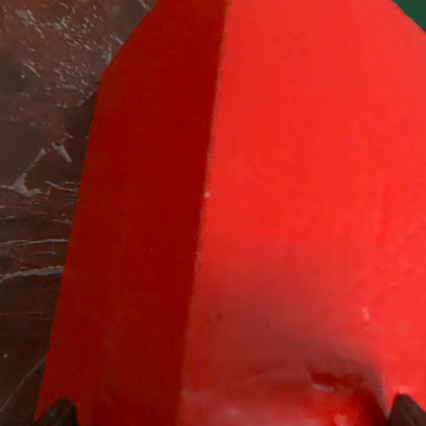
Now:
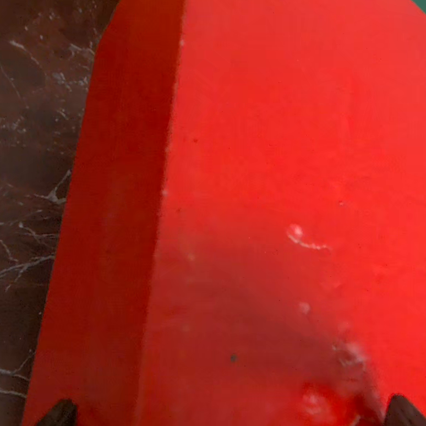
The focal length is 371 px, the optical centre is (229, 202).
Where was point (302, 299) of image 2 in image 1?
moved
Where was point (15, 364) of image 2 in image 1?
out of view
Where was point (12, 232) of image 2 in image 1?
out of view
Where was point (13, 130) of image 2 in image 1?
out of view
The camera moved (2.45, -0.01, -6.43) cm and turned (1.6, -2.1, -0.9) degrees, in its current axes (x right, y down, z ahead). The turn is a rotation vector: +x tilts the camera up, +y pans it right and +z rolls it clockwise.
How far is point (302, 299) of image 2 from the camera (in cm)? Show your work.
In image 1: it moved, so can't triangulate
Depth by eye ≈ 8.7 cm
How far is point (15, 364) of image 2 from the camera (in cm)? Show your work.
In image 1: out of view, so can't triangulate
Depth by eye ≈ 20.2 cm
